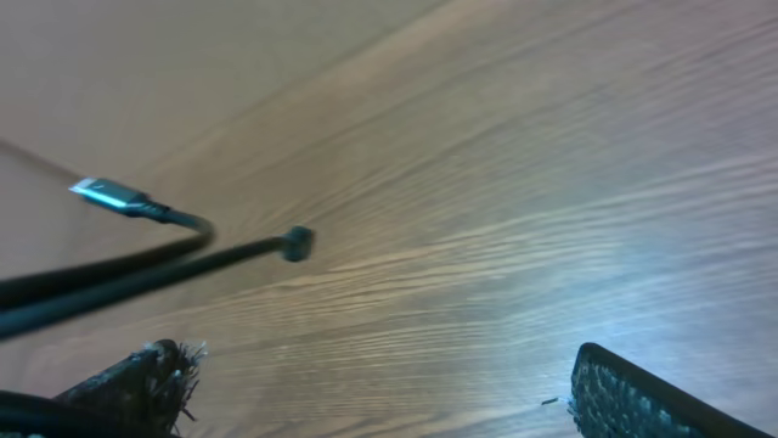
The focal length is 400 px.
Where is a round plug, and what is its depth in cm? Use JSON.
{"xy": [296, 243], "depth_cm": 52.3}
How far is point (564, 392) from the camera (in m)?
0.300
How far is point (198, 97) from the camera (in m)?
0.729
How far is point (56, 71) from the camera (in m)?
0.673
